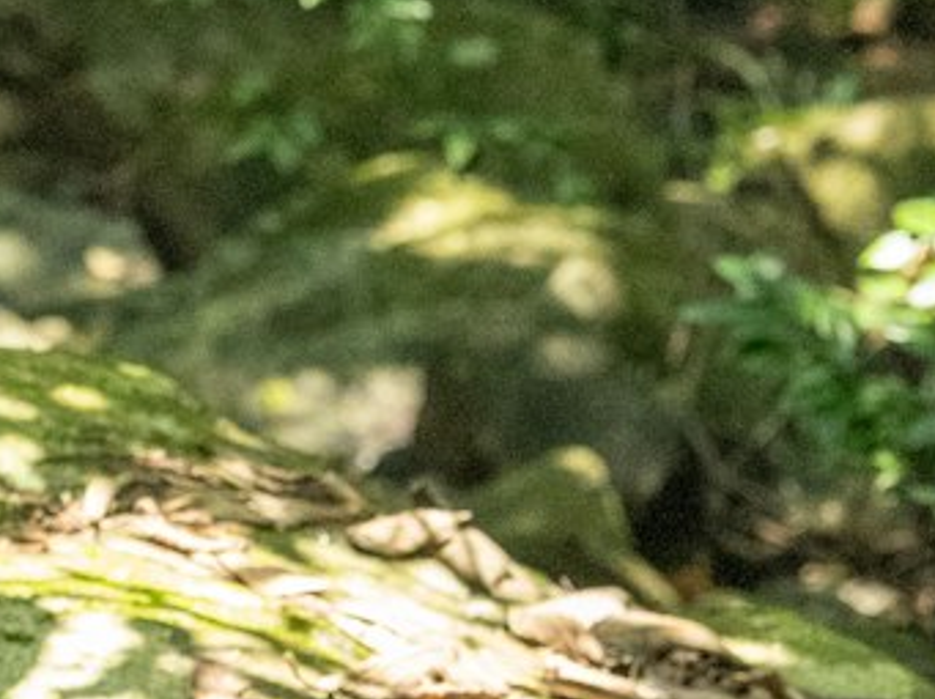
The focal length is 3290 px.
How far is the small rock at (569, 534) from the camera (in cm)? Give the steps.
Endpoints: (574, 444), (654, 606)
True span ≈ 25.8 cm
Span in the image = √((654 - 574)² + (606 - 444)²) = 181 px
Depth = focal length · true span / span in the image = 3290 · 25.8 / 181 = 469.0 cm
